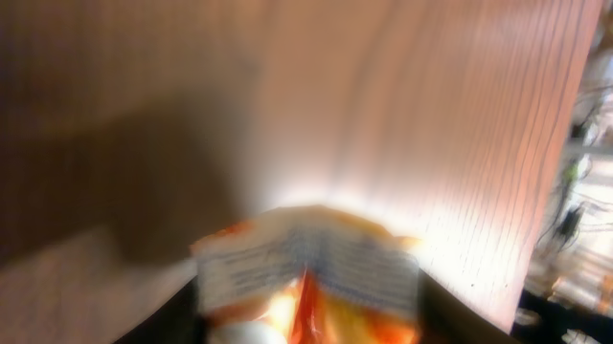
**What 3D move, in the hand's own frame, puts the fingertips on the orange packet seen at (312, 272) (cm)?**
0.2 centimetres right, 2.0 centimetres up and 1.7 centimetres back, gripper frame.

